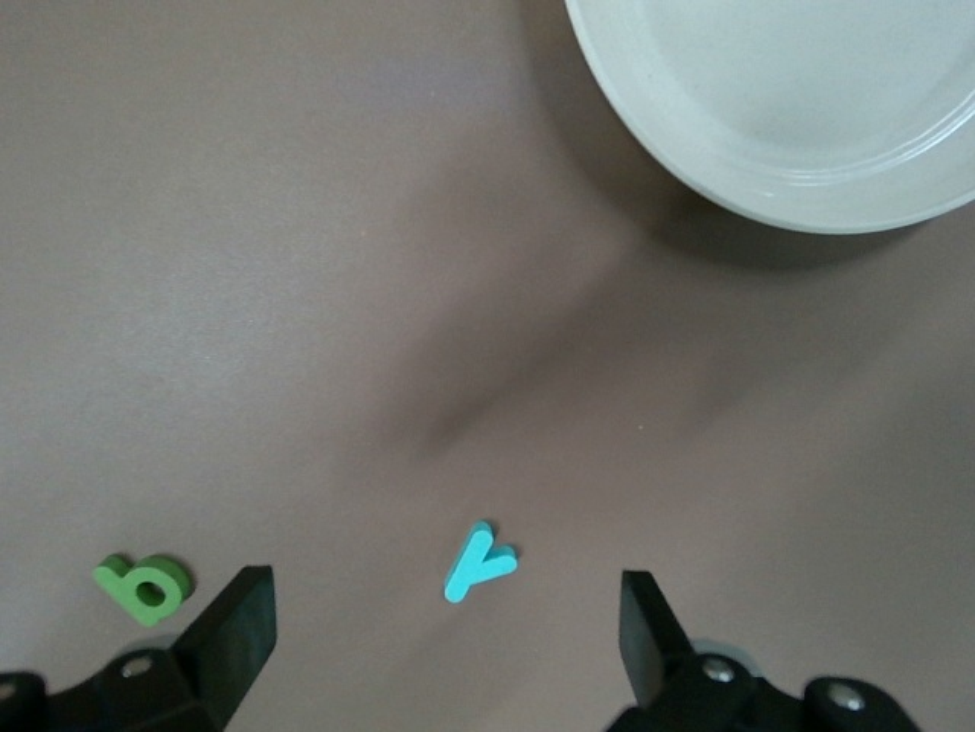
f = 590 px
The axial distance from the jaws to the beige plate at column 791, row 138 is 2 inches.
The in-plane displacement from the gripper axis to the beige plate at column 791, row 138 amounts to 5 inches right and 5 inches up.
